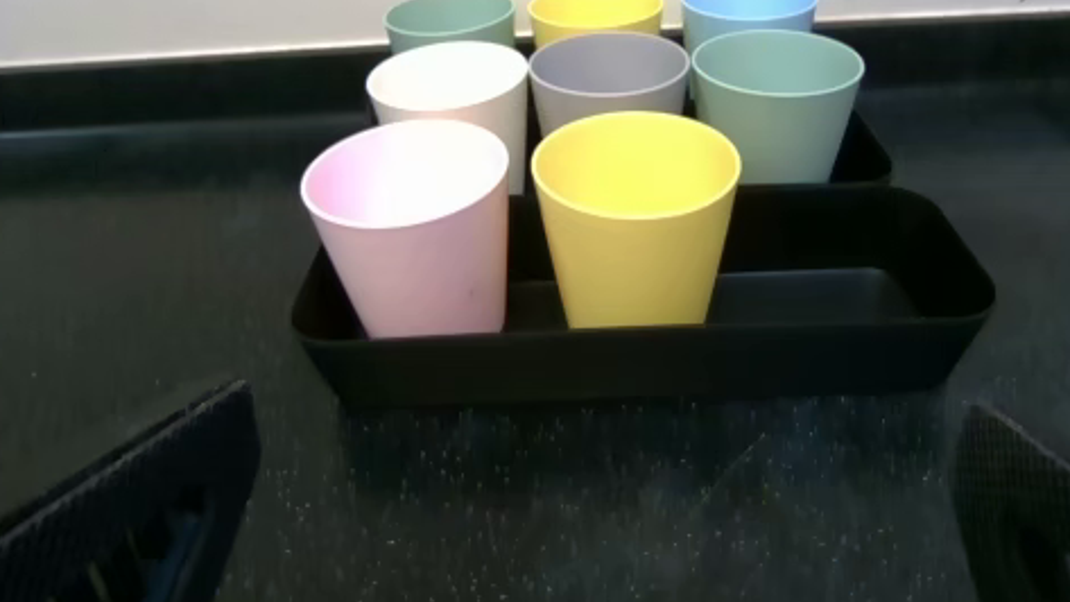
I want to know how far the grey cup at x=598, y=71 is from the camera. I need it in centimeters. 37.4 centimeters
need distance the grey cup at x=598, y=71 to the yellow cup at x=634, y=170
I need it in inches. 3.5 inches
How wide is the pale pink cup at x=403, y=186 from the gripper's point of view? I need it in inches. 2.6 inches
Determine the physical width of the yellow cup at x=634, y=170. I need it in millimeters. 64 millimeters
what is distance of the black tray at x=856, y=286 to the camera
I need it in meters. 0.331 meters
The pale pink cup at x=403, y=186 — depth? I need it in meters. 0.303 meters
